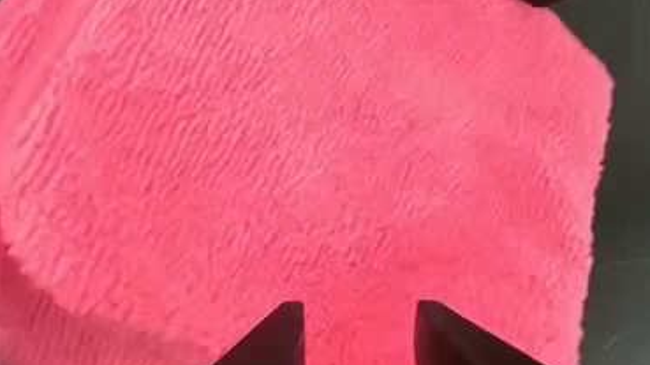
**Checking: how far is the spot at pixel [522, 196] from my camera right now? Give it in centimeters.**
~16.8cm

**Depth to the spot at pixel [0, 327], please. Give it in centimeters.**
~12.2cm

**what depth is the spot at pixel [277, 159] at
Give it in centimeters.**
~15.0cm

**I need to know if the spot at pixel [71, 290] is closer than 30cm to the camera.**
yes

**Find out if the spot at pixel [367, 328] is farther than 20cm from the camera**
no

